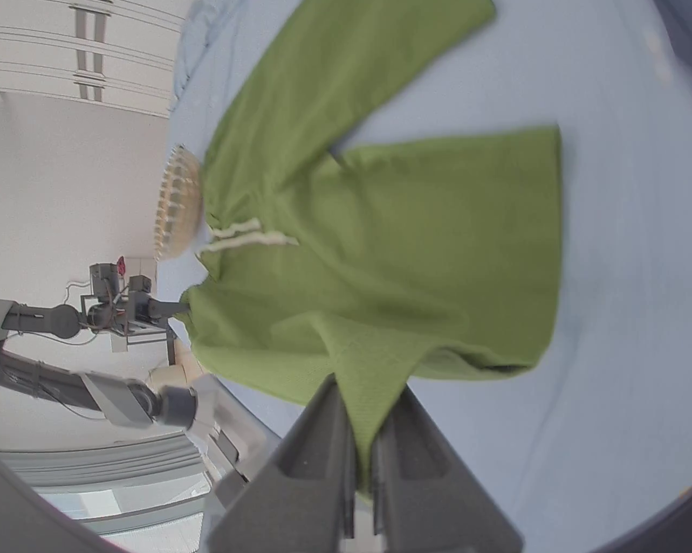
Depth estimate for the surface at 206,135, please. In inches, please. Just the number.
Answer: 22.0
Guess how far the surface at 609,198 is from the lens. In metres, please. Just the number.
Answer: 0.102
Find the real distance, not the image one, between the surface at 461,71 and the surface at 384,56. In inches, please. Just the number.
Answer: 2.6
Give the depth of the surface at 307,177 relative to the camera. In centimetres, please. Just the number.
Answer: 25.4
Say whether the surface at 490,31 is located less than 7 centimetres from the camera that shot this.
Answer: No.
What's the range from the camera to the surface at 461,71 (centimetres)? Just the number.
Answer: 14.9
